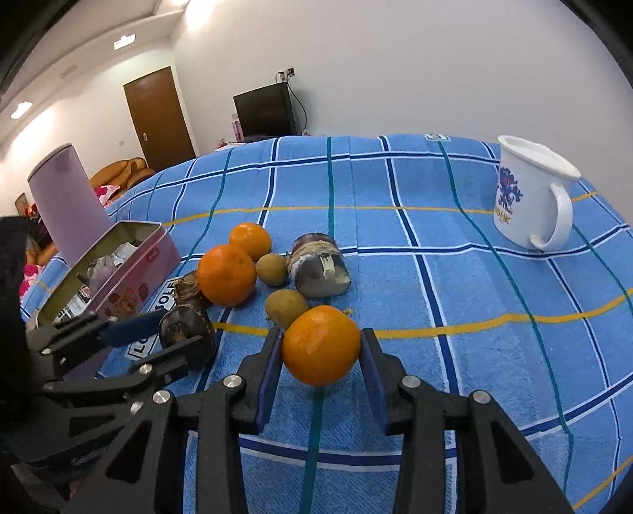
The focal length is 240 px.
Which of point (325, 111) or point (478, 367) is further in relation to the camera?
point (325, 111)

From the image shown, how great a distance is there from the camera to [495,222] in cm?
21.4

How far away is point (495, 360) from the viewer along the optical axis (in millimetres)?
113

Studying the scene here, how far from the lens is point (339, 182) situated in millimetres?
284

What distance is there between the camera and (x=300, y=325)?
11.2 centimetres

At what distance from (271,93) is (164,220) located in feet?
5.27

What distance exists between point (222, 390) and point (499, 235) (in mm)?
266

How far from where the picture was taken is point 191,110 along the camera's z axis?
2812 mm

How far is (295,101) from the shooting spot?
1.42 m

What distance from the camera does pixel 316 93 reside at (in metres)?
1.29

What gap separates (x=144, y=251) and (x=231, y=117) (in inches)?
107.62

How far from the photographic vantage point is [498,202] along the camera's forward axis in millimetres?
196

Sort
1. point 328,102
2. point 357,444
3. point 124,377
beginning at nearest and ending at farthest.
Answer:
1. point 124,377
2. point 357,444
3. point 328,102

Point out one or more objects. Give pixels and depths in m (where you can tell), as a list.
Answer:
- white enamel mug (534, 194)
- purple cylinder (67, 202)
- blue checked cloth (455, 285): 0.162 m

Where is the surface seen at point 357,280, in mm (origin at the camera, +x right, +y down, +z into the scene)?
(29, 6, 183)

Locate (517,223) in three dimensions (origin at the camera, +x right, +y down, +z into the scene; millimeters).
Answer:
(194, -48, 177)

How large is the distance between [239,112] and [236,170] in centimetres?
201.7

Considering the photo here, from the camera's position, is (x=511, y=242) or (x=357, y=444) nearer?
(x=357, y=444)
